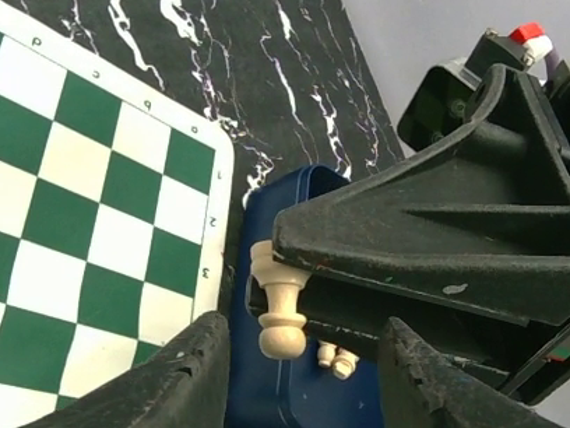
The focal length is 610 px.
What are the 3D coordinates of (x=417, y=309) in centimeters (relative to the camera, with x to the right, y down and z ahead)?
(3.7, 2.7, 16.7)

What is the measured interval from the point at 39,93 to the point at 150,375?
11.31 inches

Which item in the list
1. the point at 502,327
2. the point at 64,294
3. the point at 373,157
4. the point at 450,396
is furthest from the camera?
the point at 373,157

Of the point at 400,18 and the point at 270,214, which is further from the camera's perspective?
the point at 400,18

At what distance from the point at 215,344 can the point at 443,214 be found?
0.071 metres

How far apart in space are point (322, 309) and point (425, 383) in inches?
2.57

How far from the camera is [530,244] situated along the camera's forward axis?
160mm

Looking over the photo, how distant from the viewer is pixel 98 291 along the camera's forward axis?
1.098 ft

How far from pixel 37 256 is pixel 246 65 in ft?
0.798

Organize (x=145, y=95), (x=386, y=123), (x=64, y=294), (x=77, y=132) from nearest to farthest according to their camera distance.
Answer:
1. (x=64, y=294)
2. (x=77, y=132)
3. (x=145, y=95)
4. (x=386, y=123)

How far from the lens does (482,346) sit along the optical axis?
0.168m

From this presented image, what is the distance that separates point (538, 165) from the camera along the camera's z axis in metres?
0.176

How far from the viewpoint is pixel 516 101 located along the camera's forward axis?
196mm

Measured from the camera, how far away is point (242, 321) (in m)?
0.390

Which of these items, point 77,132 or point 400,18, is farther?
point 400,18

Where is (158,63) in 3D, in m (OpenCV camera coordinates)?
(-0.085, -0.101, 0.423)

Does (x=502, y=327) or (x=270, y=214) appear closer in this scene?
(x=502, y=327)

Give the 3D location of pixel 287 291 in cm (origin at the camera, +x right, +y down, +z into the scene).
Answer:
(0.1, 1.9, 14.9)

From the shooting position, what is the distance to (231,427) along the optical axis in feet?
1.208

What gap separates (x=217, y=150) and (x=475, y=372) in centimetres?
30.2

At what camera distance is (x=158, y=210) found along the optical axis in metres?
0.382

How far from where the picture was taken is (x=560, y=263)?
0.464 feet

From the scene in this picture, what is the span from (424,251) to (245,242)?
0.278 m
